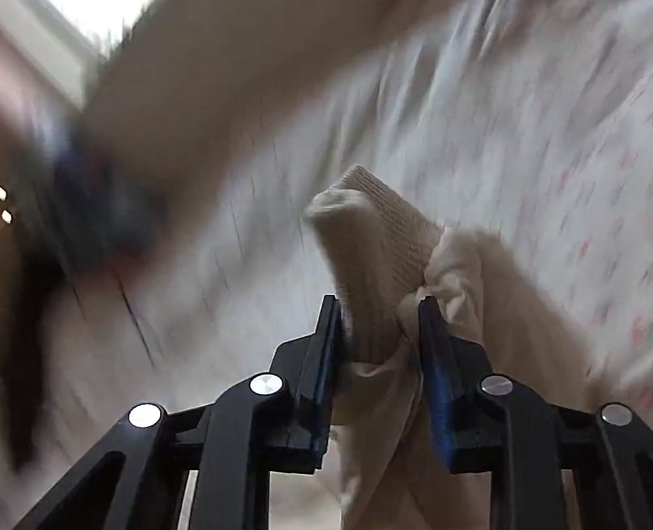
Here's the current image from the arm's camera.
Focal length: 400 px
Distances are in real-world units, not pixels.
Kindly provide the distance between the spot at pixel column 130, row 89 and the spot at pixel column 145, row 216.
34.2 centimeters
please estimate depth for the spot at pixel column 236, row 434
7.0 centimeters
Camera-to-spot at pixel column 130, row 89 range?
77.3 centimeters
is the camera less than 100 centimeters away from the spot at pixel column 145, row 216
yes
